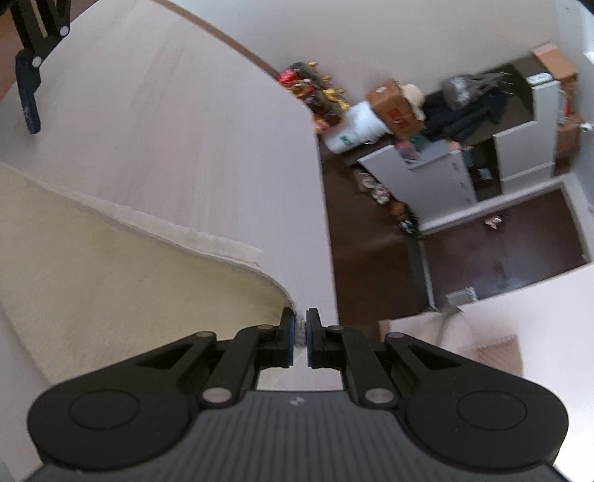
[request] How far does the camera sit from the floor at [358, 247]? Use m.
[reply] It's roughly 1.88m from the lens.
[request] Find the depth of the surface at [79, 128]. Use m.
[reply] Its depth is about 0.13m.
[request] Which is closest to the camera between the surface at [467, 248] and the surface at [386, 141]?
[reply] It looks like the surface at [386, 141] is nearer.
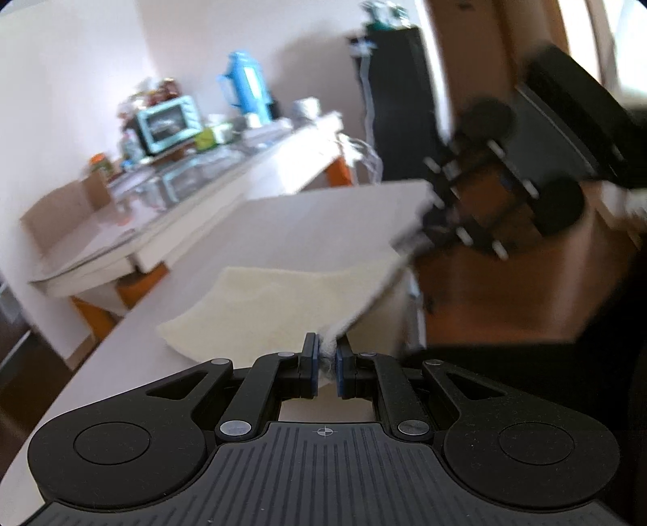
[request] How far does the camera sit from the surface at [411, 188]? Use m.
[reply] It's roughly 0.46m from the lens.
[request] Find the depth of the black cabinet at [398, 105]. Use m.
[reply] Its depth is about 1.04m.
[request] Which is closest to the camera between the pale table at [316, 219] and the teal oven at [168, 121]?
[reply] It looks like the pale table is nearer.
